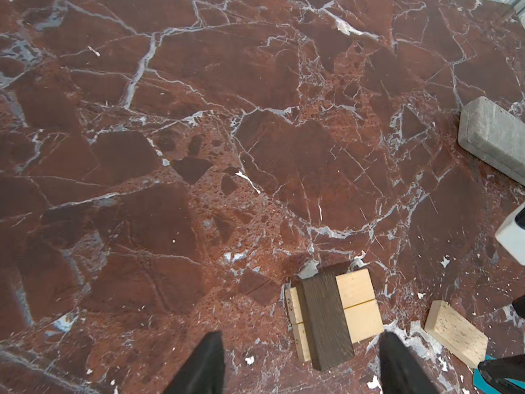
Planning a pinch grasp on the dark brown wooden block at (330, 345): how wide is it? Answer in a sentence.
It's about 32 mm across.
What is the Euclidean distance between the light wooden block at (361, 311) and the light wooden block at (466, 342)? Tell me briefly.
Somewhere around 113 mm.
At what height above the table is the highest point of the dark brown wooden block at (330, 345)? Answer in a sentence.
Its top is 30 mm up.
